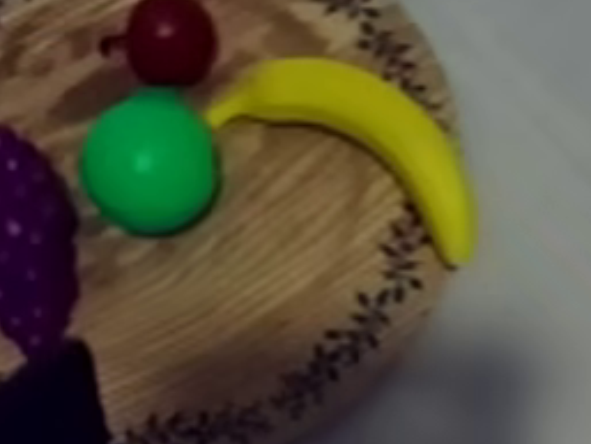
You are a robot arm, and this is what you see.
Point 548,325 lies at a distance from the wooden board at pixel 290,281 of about thirteen centimetres.
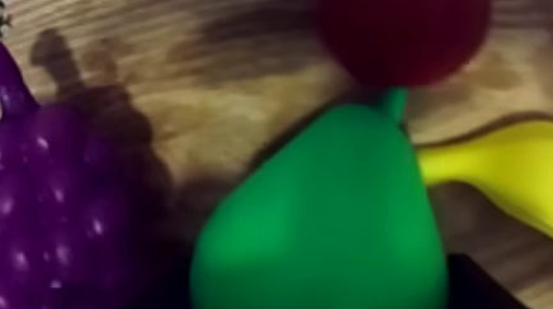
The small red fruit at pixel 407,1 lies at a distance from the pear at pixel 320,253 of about seven centimetres.
